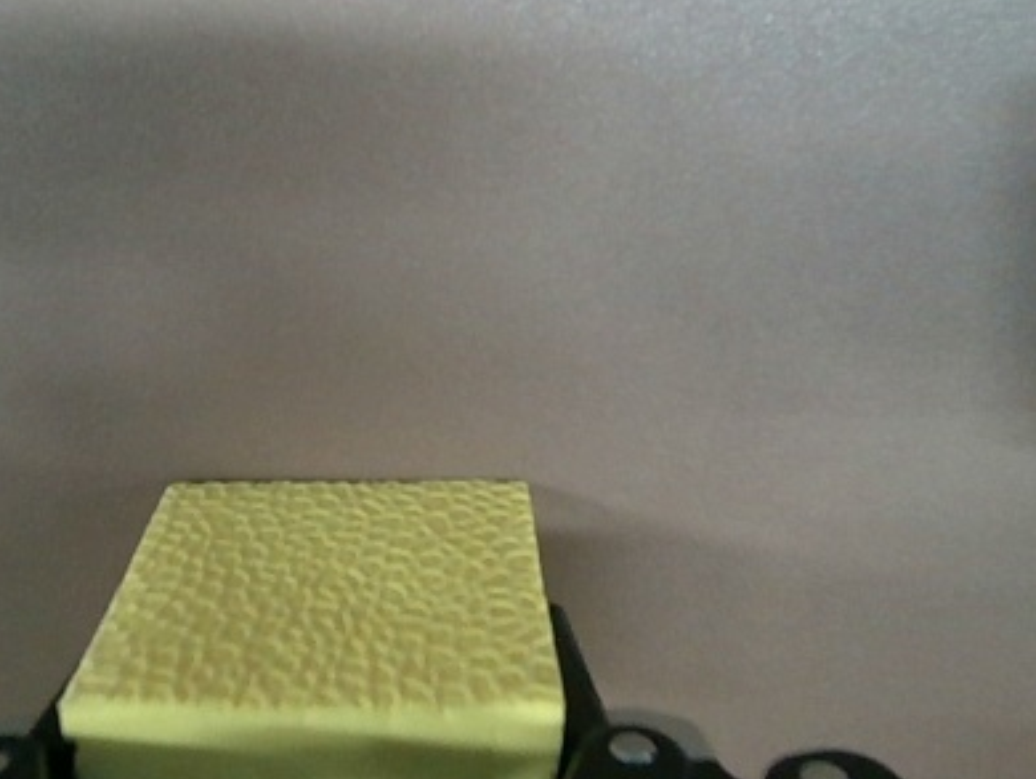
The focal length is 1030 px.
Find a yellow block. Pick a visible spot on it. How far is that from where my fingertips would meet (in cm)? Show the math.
Where the fingertips would meet: pixel (339, 647), depth ≈ 16.4 cm
Yellow block: pixel (309, 708), depth ≈ 11.1 cm
Forward = object depth − fingertip depth = 11.1 − 16.4 = -5.3 cm
Right of the fingertips ≈ 0.0 cm
Down from the fingertips ≈ -1.3 cm
Total distance = √(forward² + right² + down²) = √((-5.3)² + 0.0² + (-1.3)²) = 5.5 cm
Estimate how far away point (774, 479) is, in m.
0.166
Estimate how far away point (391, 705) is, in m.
0.111
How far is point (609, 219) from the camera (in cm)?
15.6
